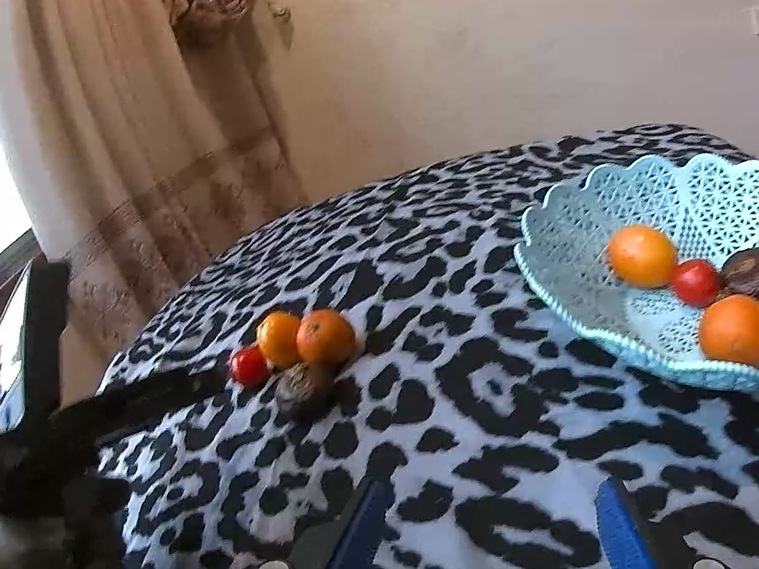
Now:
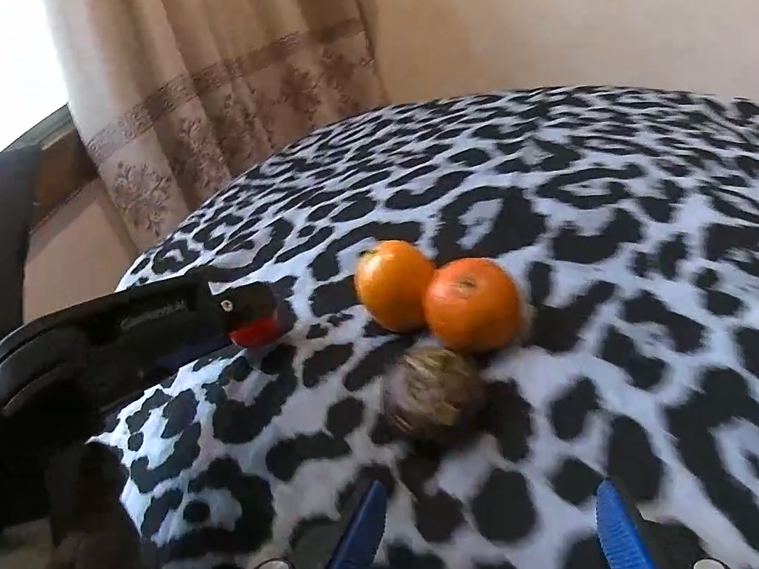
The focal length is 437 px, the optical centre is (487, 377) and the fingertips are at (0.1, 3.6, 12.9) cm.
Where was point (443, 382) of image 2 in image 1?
[304, 379]
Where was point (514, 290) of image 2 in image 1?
[350, 324]
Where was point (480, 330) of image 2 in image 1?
[327, 350]
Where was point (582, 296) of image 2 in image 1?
[395, 319]
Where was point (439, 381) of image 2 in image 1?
[302, 379]
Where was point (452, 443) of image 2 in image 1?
[316, 414]
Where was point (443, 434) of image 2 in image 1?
[306, 406]
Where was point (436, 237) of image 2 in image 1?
[315, 304]
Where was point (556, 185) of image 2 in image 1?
[394, 250]
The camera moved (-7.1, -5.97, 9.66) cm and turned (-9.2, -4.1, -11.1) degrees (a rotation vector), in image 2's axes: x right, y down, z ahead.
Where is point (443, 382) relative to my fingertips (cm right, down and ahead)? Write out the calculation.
Match in image 1: (304, 379)
Lens distortion: small
Corrected for the turn = (304, 379) rotated by (9.2, 4.1, 11.1) degrees = (346, 277)
Disparity in y = 277 - 382 = -105 px
Pixels from centre = 277 - 377 = -100 px
Depth = (focal length * move down - pixels from centre * move ahead) / disparity = (437 * (-5.97) - (-100) * 9.66) / (-105) = (-2608.89 - (-966)) / (-105) = -1642.89 / (-105) = 15.6 cm
Right of the camera = (x - centre x) * depth / focal length = (443 - 487) * 15.6 / 437 = -1.6 cm
Down from the camera = (y - centre y) * depth / focal length = (382 - 377) * 15.6 / 437 = 0.2 cm
Offset = (right, down, depth) - fingertips = (-1.6, 0.2, 15.6) - (0.1, 3.6, 12.9) = (-1.7, -3.4, 2.7) cm
Would the fingertips close on that exact spot? no
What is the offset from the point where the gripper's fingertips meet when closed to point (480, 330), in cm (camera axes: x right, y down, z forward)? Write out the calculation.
Match in image 1: (327, 350)
Lens distortion: too large to triangulate
Depth ~ 16.6 cm
Right of the camera = (x - centre x) * depth / focal length = (480 - 487) * 16.6 / 437 = -0.3 cm
Down from the camera = (y - centre y) * depth / focal length = (330 - 377) * 16.6 / 437 = -1.8 cm
Offset = (right, down, depth) - fingertips = (-0.3, -1.8, 16.6) - (0.1, 3.6, 12.9) = (-0.4, -5.4, 3.7) cm
Would the fingertips close on that exact spot? no
